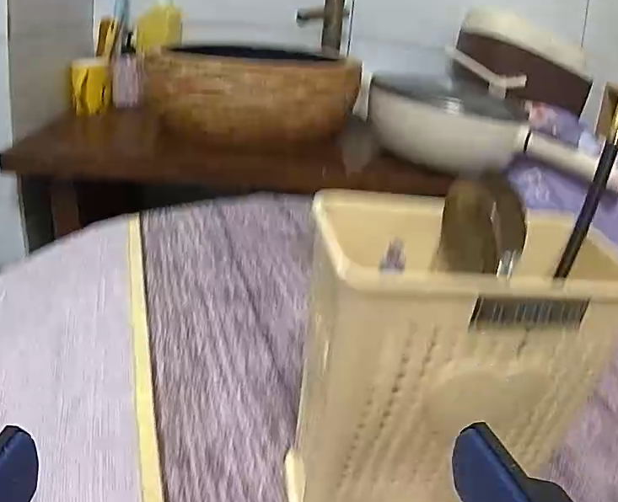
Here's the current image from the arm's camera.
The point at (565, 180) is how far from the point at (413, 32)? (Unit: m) ~0.537 m.
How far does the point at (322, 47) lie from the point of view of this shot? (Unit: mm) ~1034 mm.
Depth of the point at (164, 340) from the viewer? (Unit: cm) ~35.4 cm.
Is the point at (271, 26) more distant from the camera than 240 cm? No.
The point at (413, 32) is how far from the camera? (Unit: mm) ~1101 mm.
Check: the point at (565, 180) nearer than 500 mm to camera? No.
